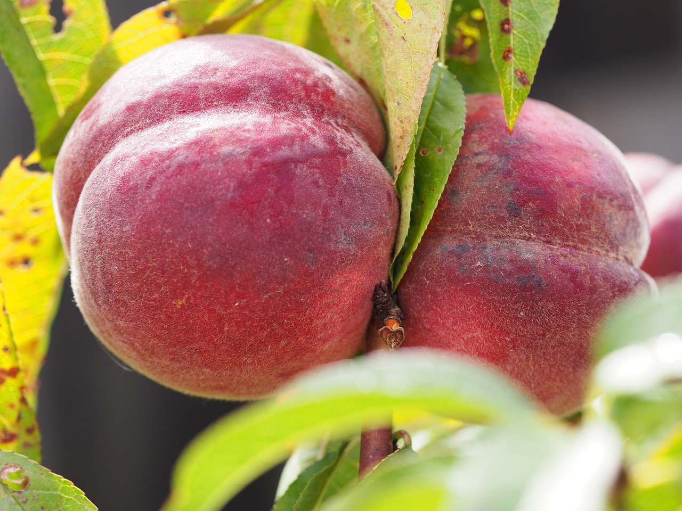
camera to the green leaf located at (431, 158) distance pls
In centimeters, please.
21.9
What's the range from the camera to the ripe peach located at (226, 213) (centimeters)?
20.0
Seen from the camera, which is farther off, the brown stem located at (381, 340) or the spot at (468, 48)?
spot at (468, 48)
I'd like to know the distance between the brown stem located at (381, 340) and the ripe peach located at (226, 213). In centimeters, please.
4.5
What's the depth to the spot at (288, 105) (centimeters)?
21.6
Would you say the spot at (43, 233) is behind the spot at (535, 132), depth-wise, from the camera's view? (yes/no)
yes
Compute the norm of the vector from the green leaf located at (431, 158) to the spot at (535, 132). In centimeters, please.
2.5
